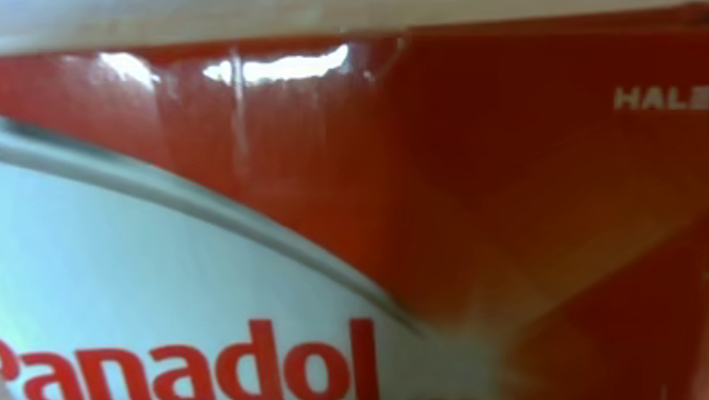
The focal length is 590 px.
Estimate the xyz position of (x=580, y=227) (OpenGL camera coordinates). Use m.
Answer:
(0.017, -0.002, -0.044)

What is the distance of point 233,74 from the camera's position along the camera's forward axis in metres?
0.04

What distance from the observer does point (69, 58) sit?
0.04 metres

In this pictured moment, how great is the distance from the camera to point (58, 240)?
0.05 metres

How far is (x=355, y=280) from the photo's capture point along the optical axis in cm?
4.7

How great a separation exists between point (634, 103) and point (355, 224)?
0.02m

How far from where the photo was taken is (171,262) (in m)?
0.05

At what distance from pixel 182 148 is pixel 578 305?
0.03 m

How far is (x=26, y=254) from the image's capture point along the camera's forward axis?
0.160ft

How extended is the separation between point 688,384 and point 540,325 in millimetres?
15

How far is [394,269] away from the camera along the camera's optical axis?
0.154 feet

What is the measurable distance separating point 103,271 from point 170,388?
0.01 m

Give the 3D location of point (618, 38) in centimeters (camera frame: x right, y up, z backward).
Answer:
(1.8, 1.1, -3.8)

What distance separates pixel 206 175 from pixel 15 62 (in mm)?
15

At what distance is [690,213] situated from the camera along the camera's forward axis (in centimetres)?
4.3

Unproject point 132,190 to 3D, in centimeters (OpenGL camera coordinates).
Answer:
(-1.7, 0.1, -4.5)

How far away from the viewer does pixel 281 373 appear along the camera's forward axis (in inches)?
2.04
